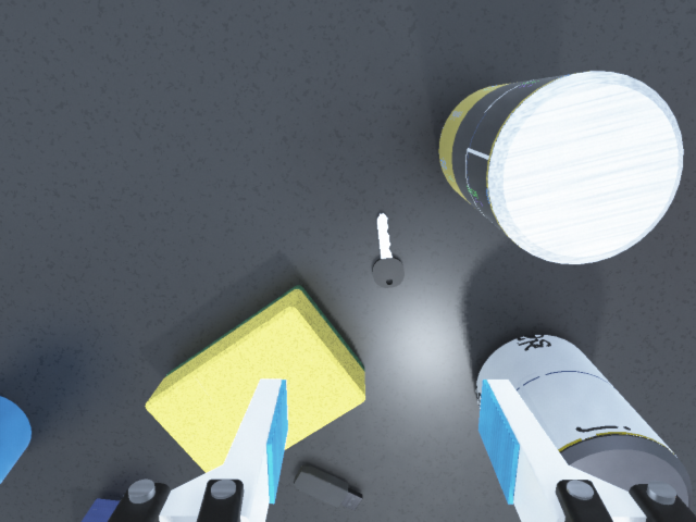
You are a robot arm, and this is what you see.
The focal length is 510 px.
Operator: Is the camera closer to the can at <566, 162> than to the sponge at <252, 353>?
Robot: Yes
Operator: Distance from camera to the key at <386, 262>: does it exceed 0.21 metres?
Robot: Yes
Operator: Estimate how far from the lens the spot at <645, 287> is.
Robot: Approximately 0.311 metres.
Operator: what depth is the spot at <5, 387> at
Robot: 0.340 metres.
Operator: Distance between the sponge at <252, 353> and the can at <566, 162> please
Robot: Roughly 0.192 metres in a straight line.
